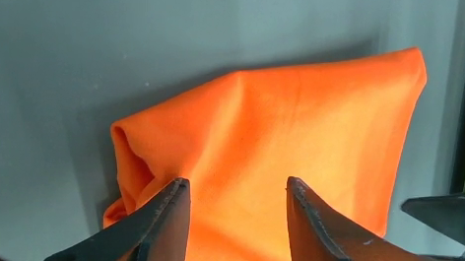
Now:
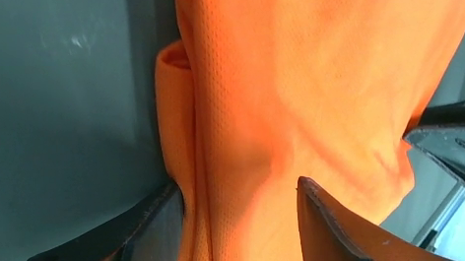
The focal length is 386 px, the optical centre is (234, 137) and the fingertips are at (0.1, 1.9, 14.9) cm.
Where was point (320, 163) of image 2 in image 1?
out of view
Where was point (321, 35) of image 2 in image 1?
[240, 177]
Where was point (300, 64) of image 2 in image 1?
[224, 198]
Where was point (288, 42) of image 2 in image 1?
[209, 187]
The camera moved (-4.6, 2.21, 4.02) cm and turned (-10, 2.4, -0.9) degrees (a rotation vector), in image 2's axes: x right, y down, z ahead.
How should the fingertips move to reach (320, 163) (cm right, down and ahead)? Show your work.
In image 1: out of view, so can't triangulate
Depth: about 18.5 cm
Right of the camera = (x - centre x) * depth / focal length = (320 - 234) * 18.5 / 386 = 4.1 cm
Down from the camera = (y - centre y) * depth / focal length = (163 - 137) * 18.5 / 386 = 1.2 cm
Offset = (right, down, depth) - fingertips = (4.1, 1.2, 18.5) - (0.1, 1.9, 14.9) = (4.0, -0.7, 3.6) cm
Is that point where the fingertips would close? no
